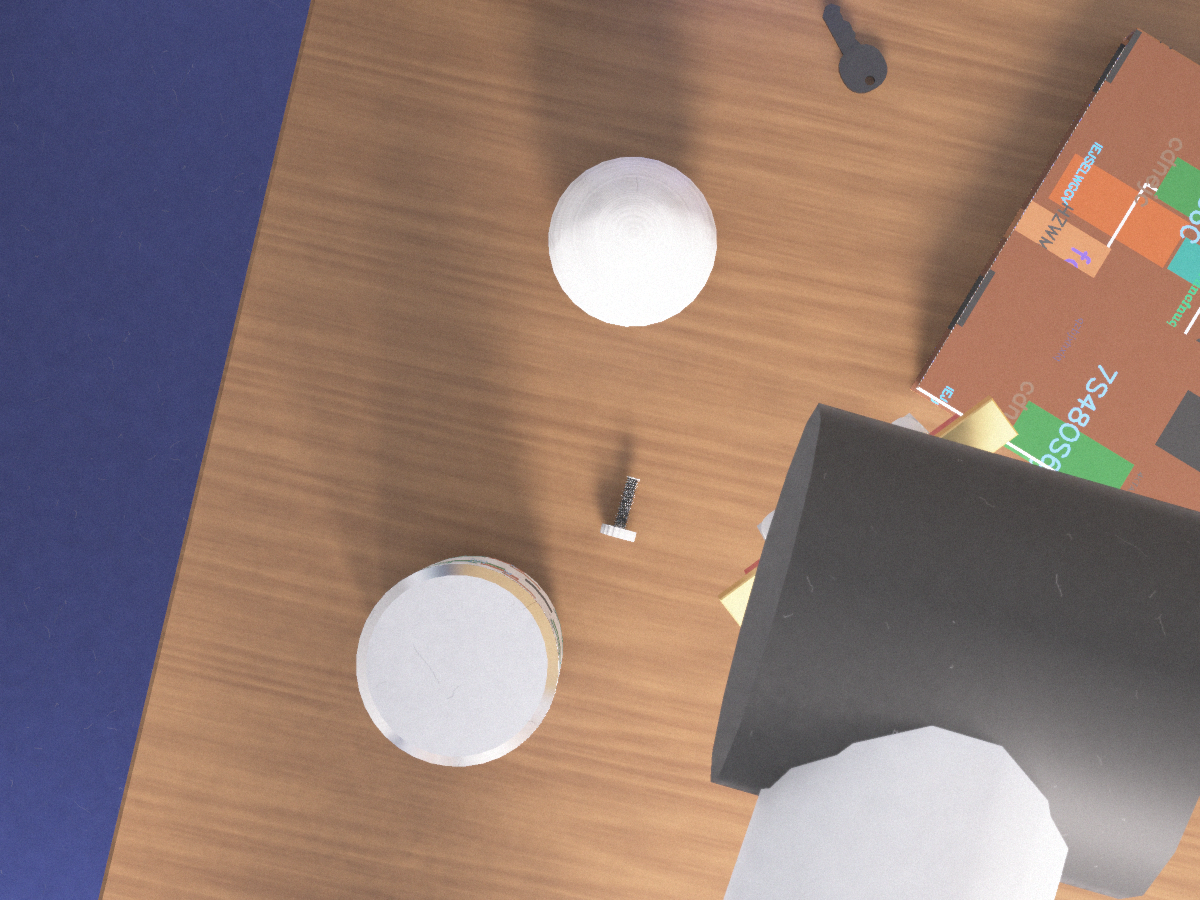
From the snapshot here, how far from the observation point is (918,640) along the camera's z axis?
1.989 ft

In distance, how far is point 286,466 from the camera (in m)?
1.005

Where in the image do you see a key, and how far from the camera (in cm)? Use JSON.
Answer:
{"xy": [854, 54], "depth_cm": 100.4}

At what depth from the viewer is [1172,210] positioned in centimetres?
97.9

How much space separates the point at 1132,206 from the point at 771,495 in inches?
7.27

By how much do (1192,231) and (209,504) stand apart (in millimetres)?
411

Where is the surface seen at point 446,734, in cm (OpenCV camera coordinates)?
(-5.6, 10.3, 89.3)

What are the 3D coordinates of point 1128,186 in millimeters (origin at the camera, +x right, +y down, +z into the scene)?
(210, -105, 979)

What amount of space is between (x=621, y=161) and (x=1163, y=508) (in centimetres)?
36.5

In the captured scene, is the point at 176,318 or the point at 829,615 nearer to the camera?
the point at 829,615

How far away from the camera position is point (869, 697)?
1.996 ft

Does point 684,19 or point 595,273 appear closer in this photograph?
point 595,273

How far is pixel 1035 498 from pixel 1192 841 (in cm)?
42.2

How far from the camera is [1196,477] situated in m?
0.977

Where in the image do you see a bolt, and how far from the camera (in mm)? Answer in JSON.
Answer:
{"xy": [623, 513], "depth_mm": 995}

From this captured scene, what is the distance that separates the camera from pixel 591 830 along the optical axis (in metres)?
1.003

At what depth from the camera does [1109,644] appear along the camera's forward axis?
1.990ft

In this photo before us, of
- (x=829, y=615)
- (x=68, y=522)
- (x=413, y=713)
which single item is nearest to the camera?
(x=829, y=615)

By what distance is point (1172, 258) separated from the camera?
0.979m
